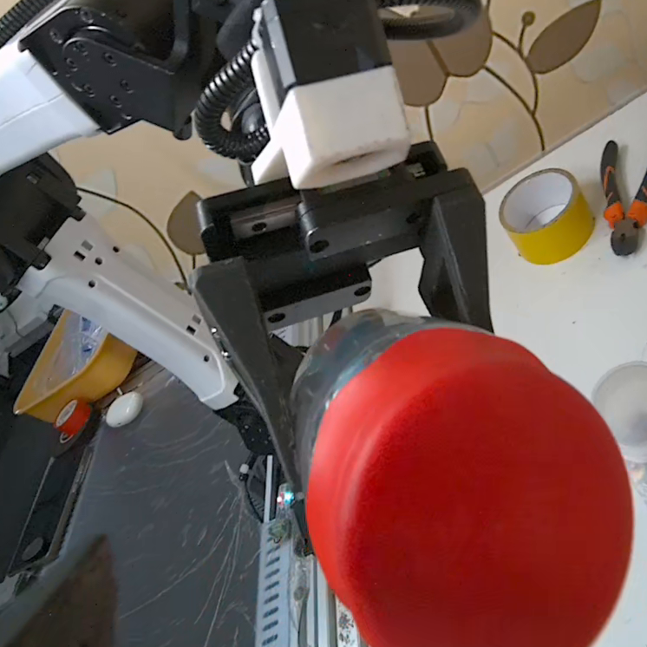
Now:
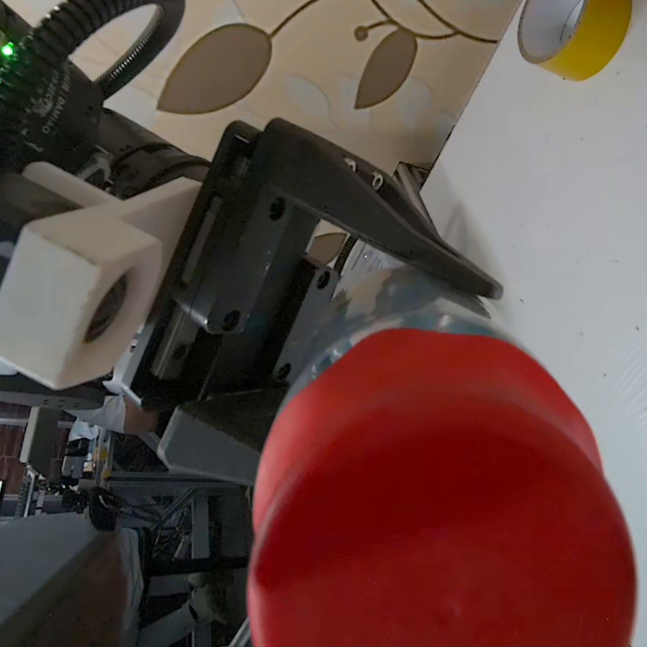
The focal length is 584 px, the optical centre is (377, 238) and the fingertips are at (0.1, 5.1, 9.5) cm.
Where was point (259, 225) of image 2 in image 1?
[394, 215]
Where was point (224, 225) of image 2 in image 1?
[371, 192]
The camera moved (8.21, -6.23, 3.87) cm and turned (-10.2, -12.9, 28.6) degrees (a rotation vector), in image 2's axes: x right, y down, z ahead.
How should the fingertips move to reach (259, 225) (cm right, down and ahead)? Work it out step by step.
Same point in image 1: (394, 215)
Lens distortion: small
Without the rotation = (394, 215) rotated by (10.2, 12.9, -28.6) degrees = (485, 72)
Disparity in x = 485 - 259 = 226 px
Pixels from centre = 485 - 377 = 108 px
Depth = (focal length * move right - pixels from centre * move ahead) / disparity = (584 * 8.21 - 108 * 3.87) / 226 = (4794.64 - 417.96) / 226 = 4376.68 / 226 = 19.4 cm
Right of the camera = (x - centre x) * depth / focal length = (259 - 377) * 19.4 / 584 = -3.9 cm
Down from the camera = (y - centre y) * depth / focal length = (225 - 238) * 19.4 / 584 = -0.4 cm
From the fingertips = (right, down, depth) - fingertips = (-3.9, -0.4, 19.4) - (0.1, 5.1, 9.5) = (-4.0, -5.5, 9.9) cm
Would the fingertips close on that exact spot? no
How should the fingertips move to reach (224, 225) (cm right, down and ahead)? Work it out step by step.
Same point in image 1: (371, 192)
Lens distortion: small
Without the rotation = (371, 192) rotated by (10.2, 12.9, -28.6) degrees = (452, 63)
Disparity in x = 452 - 224 = 228 px
Pixels from centre = 452 - 377 = 75 px
Depth = (focal length * move right - pixels from centre * move ahead) / disparity = (584 * 8.21 - 75 * 3.87) / 228 = (4794.64 - 290.25) / 228 = 4504.39 / 228 = 19.8 cm
Right of the camera = (x - centre x) * depth / focal length = (224 - 377) * 19.8 / 584 = -5.2 cm
Down from the camera = (y - centre y) * depth / focal length = (225 - 238) * 19.8 / 584 = -0.4 cm
From the fingertips = (right, down, depth) - fingertips = (-5.2, -0.4, 19.8) - (0.1, 5.1, 9.5) = (-5.3, -5.5, 10.3) cm
Would the fingertips close on that exact spot? no
